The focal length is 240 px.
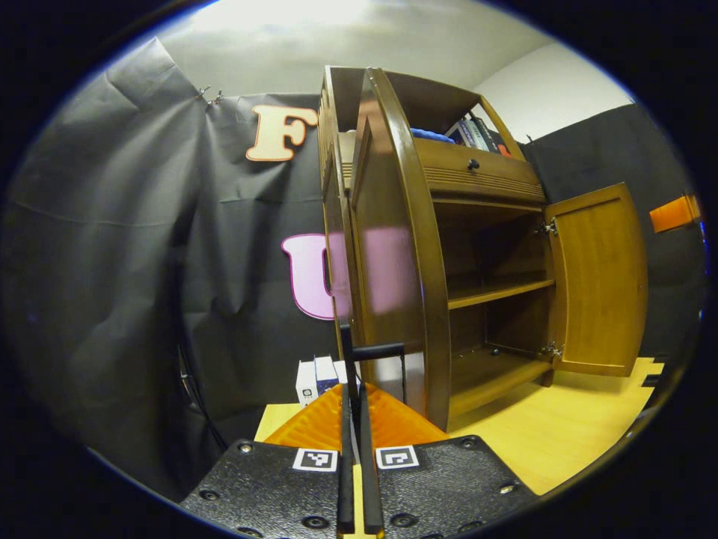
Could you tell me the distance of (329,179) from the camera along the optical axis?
477mm

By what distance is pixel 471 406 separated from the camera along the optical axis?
41.7 centimetres

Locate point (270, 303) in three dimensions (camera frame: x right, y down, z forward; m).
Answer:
(-0.255, 0.111, 0.649)

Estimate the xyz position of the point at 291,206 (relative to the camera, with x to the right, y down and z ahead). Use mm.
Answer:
(-210, -223, 704)

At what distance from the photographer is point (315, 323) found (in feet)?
2.257

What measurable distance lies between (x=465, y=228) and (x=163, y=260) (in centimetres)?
86.8

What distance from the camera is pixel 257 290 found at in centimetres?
64.1

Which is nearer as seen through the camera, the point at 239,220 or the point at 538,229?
the point at 538,229

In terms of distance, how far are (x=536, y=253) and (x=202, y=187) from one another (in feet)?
3.220

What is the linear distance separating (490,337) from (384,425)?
2.816 ft

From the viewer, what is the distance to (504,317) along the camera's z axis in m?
0.695

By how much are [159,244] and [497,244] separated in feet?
3.077

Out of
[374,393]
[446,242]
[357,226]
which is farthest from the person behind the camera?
[446,242]

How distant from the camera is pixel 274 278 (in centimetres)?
66.1

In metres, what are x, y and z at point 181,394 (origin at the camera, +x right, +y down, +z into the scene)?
(-0.393, 0.315, 0.351)

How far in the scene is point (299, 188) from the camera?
71.8 centimetres

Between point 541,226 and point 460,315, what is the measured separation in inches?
17.29

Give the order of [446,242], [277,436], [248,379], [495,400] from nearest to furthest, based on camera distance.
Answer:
1. [277,436]
2. [495,400]
3. [248,379]
4. [446,242]

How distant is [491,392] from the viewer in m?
0.453

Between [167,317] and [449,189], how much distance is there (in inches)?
25.00

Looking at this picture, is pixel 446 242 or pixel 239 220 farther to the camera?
pixel 446 242

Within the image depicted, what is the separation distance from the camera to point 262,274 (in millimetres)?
650
